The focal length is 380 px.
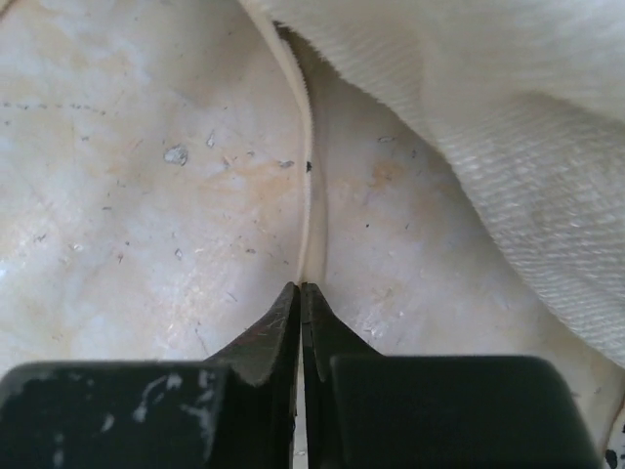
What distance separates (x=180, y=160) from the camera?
15.2 cm

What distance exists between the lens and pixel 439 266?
0.525 ft

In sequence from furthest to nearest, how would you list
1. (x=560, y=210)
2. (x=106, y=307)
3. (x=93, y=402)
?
(x=106, y=307) → (x=560, y=210) → (x=93, y=402)

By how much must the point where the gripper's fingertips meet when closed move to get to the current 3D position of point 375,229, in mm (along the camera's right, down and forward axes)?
(30, -24, 9)

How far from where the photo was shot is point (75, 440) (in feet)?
0.10

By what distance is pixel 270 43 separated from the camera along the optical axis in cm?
15.5

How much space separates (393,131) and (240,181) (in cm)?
6.6

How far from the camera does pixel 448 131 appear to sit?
72 millimetres

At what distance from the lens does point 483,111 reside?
0.06 m

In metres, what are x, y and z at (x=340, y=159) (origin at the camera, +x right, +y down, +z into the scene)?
(0.011, -0.032, 0.157)

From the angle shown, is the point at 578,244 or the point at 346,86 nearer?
the point at 578,244

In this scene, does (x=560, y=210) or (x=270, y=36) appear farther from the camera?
(x=270, y=36)

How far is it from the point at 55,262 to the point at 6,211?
0.03 metres

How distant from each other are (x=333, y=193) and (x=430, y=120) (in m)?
0.09

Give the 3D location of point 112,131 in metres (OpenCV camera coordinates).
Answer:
(-0.079, -0.042, 0.149)

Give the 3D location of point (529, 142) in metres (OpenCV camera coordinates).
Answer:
(0.038, -0.017, 0.066)

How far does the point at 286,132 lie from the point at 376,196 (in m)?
0.04

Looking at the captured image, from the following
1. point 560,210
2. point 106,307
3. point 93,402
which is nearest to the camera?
point 93,402

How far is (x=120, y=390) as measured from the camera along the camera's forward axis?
0.106ft

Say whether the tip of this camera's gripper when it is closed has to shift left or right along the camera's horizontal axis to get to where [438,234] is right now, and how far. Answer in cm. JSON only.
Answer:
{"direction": "right", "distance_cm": 5.7}

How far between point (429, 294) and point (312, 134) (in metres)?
0.08

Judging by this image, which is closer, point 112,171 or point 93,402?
point 93,402

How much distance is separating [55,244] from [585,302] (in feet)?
0.56

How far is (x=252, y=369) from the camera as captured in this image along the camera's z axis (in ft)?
0.23

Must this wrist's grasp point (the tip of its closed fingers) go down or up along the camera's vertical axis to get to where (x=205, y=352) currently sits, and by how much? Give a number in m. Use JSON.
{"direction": "down", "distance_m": 0.025}

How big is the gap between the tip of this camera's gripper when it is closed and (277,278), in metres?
0.01

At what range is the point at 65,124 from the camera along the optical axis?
14.8 centimetres
